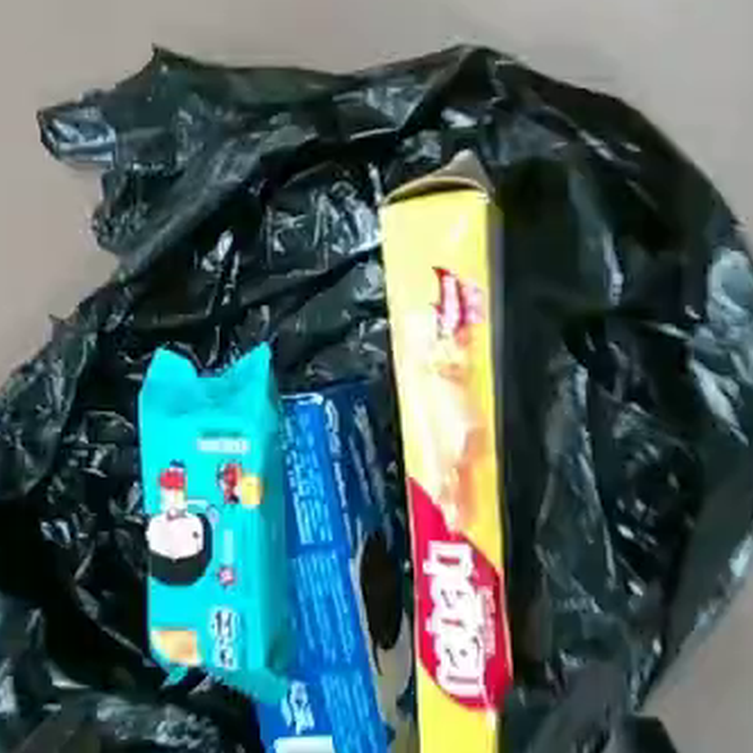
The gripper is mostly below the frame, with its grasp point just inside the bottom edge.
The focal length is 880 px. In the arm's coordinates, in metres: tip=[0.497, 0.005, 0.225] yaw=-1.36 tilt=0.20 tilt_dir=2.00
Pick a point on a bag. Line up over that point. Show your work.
Bag: at (654, 358)
Where the gripper would land: (471, 531)
Error right in the image ≈ 0.058 m
Error up in the image ≈ 0.054 m
Image right, in the arm's axes = (cos(yaw), sin(yaw)) = (cos(-1.36), sin(-1.36)) = (0.209, -0.978)
Image up, in the arm's axes = (-sin(yaw), cos(yaw)) = (0.978, 0.209)
Move = error right × image right + error up × image up = 0.058 × (0.209, -0.978) + 0.054 × (0.978, 0.209) = (0.065, -0.045) m
Goal = tip + move = (0.497, 0.005) + (0.065, -0.045) = (0.562, -0.040) m
Length of the move = √(0.065² + (-0.045)²) = 0.079 m
Lined up already (within 0.02 m)? 0.079 ≥ 0.02, so no
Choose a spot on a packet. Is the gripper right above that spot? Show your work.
Packet: at (437, 222)
Where the gripper would land: (471, 531)
Error right in the image ≈ -0.012 m
Error up in the image ≈ 0.098 m
Image right, in the arm's axes = (cos(yaw), sin(yaw)) = (cos(-1.36), sin(-1.36)) = (0.209, -0.978)
Image up, in the arm's axes = (-sin(yaw), cos(yaw)) = (0.978, 0.209)
Move = error right × image right + error up × image up = -0.012 × (0.209, -0.978) + 0.098 × (0.978, 0.209) = (0.093, 0.032) m
Goal = tip + move = (0.497, 0.005) + (0.093, 0.032) = (0.590, 0.037) m
Length of the move = √(0.093² + 0.032²) = 0.098 m
Lined up (within 0.02 m)? 0.098 ≥ 0.02, so no
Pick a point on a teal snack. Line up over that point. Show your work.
Teal snack: at (211, 430)
Where the gripper would land: (471, 531)
Error right in the image ≈ -0.092 m
Error up in the image ≈ 0.029 m
Image right, in the arm's axes = (cos(yaw), sin(yaw)) = (cos(-1.36), sin(-1.36)) = (0.209, -0.978)
Image up, in the arm's axes = (-sin(yaw), cos(yaw)) = (0.978, 0.209)
Move = error right × image right + error up × image up = -0.092 × (0.209, -0.978) + 0.029 × (0.978, 0.209) = (0.009, 0.096) m
Goal = tip + move = (0.497, 0.005) + (0.009, 0.096) = (0.506, 0.101) m
Length of the move = √(0.009² + 0.096²) = 0.096 m
Lined up already (within 0.02 m)? 0.096 ≥ 0.02, so no
